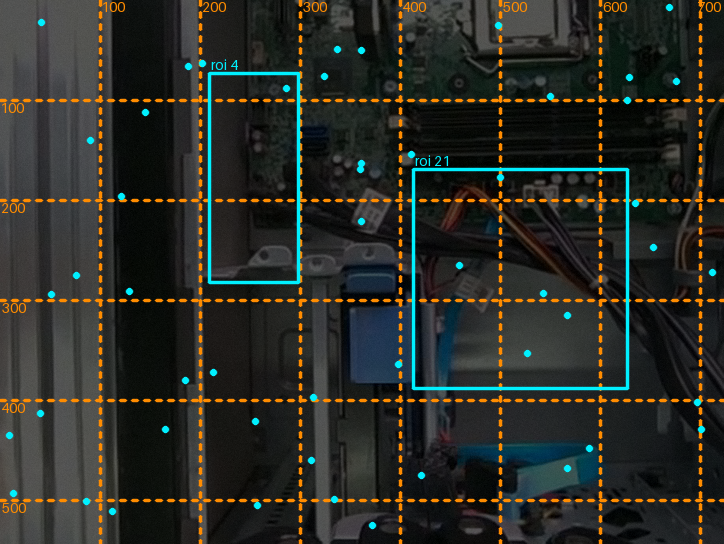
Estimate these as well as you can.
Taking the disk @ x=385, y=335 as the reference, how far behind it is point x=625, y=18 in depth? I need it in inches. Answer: 4.8 inches.
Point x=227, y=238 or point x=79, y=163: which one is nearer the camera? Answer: Point x=227, y=238.
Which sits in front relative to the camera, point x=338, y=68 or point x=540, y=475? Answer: Point x=540, y=475.
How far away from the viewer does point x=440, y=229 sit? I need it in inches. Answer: 11.2 inches.
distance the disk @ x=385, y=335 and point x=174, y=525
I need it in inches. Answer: 3.6 inches.
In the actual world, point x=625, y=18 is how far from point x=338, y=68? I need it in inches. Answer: 6.5 inches.
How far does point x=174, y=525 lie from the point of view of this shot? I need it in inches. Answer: 8.1 inches.
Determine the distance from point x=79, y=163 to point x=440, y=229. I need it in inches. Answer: 9.3 inches.
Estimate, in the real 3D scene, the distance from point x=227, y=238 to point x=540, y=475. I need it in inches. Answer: 7.8 inches.
